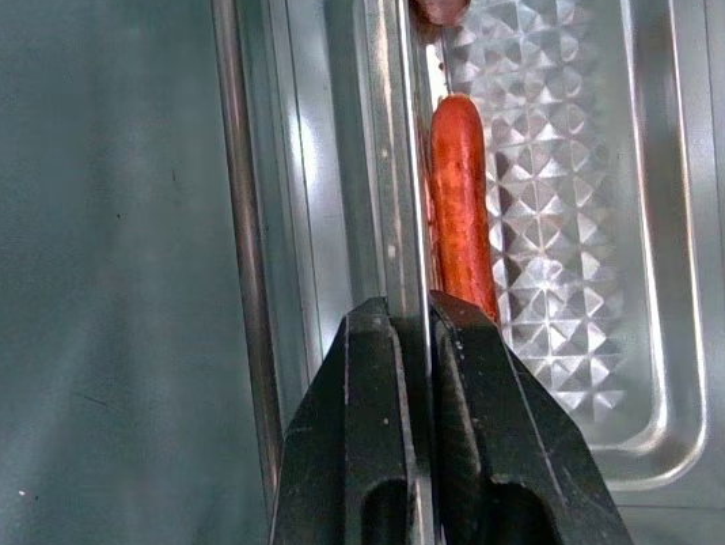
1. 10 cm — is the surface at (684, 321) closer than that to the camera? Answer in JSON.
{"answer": false}
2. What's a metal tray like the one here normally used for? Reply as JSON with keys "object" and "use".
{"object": "metal tray", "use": "holding, cooking or serving food"}
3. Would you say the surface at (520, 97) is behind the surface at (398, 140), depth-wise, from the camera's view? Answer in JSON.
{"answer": true}
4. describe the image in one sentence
A wrist or gripper camera looks down past black gripper fingers at a shiny metal tray with a textured bottom, holding a reddish sausage and part of another piece at the top edge.
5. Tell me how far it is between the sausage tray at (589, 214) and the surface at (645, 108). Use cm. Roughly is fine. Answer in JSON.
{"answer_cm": 4}
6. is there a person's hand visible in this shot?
No, no hand visible.
